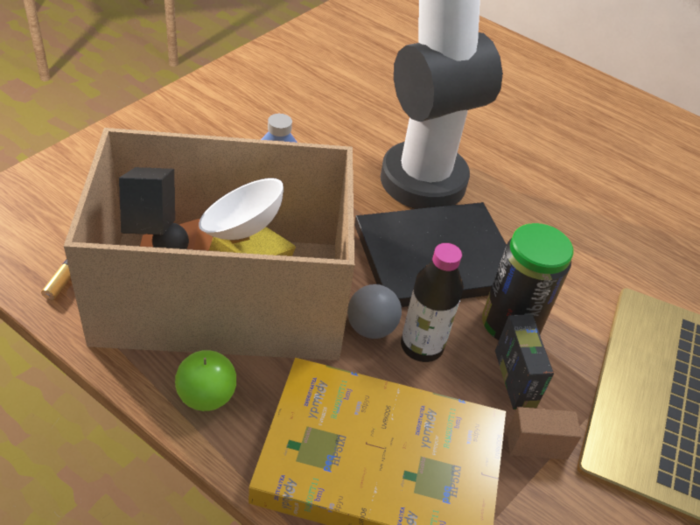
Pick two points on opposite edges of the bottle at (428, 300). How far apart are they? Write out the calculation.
True size ≈ 5.3 cm
Edge pixels: (412, 295), (457, 309)
Size in pixels = √((457 − 412)² + (309 − 295)²) = 47 px
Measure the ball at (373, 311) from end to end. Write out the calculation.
True size ≈ 6.5 cm
Edge pixels: (355, 330), (393, 292)
Size in pixels = √((393 − 355)² + (330 − 292)²) = 54 px
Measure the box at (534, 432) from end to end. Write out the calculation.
True size ≈ 8.1 cm
Edge pixels: (507, 430), (580, 436)
Size in pixels = √((580 − 507)² + (436 − 430)²) = 73 px
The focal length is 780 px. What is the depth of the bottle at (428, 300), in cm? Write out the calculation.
Distance from the camera = focal length × true size / size in pixels = 780 × 5.3 / 47 = 88.0 cm
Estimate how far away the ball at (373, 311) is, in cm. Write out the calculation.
Distance from the camera = focal length × true size / size in pixels = 780 × 6.5 / 54 = 93.9 cm
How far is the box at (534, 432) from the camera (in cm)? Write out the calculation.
Distance from the camera = focal length × true size / size in pixels = 780 × 8.1 / 73 = 86.5 cm
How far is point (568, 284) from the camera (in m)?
1.072
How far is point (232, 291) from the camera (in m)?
0.849
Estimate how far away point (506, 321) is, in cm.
95.4
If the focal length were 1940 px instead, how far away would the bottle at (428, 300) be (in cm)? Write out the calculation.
Distance from the camera = focal length × true size / size in pixels = 1940 × 5.3 / 47 = 218.8 cm
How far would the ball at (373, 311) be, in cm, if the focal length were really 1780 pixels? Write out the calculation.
Distance from the camera = focal length × true size / size in pixels = 1780 × 6.5 / 54 = 214.3 cm
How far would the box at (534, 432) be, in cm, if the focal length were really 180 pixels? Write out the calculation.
Distance from the camera = focal length × true size / size in pixels = 180 × 8.1 / 73 = 20.0 cm
